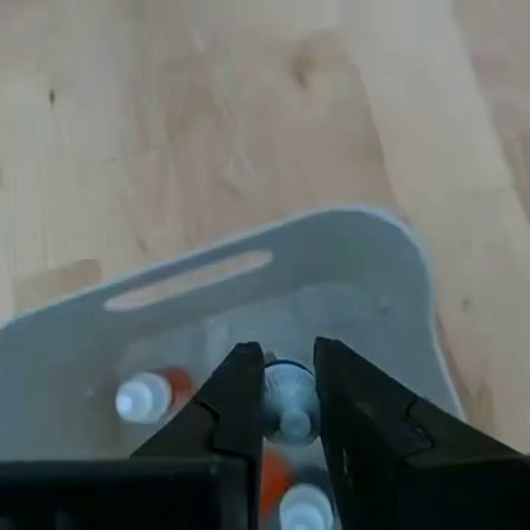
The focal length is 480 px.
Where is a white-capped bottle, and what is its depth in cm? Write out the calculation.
Position in the image: (286, 401)
Opposite edges: (291, 361), (291, 445)
Size in pixels = 445 - 361 = 84 px
Real size: about 1.7 cm
Depth = focal length * real size / size in pixels = 480 * 1.7 / 84 = 9.7 cm
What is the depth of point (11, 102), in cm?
26.3
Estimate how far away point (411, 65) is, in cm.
21.7
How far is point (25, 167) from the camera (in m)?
0.25
